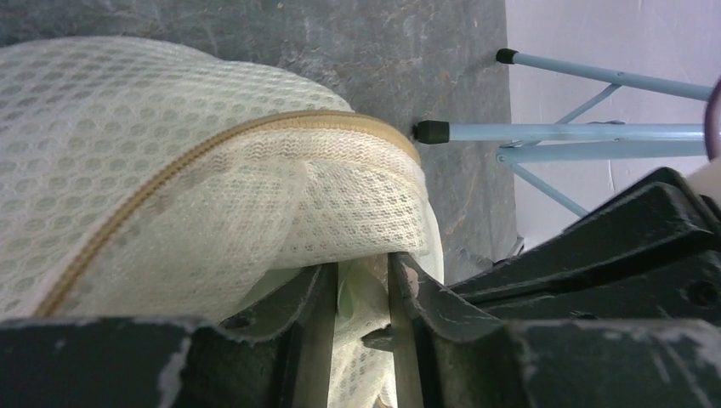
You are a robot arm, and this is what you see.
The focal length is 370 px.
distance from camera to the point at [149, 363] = 3.1 cm
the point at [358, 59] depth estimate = 23.9 cm
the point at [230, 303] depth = 10.8 cm
